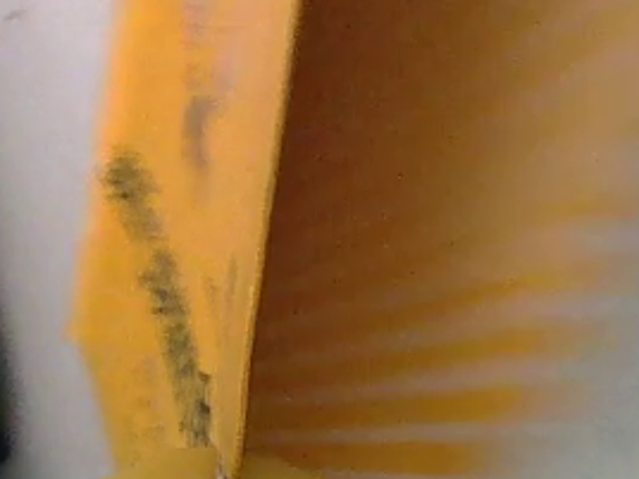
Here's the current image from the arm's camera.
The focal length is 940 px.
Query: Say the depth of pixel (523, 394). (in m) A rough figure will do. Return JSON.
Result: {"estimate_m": 0.15}
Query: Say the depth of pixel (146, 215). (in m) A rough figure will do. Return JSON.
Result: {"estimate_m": 0.20}
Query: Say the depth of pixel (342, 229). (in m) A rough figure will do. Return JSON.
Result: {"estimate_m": 0.17}
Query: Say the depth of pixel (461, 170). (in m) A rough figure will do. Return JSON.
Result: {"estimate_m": 0.15}
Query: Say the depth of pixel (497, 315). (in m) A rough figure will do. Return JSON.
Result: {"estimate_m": 0.15}
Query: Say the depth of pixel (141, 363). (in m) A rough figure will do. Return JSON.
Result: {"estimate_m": 0.21}
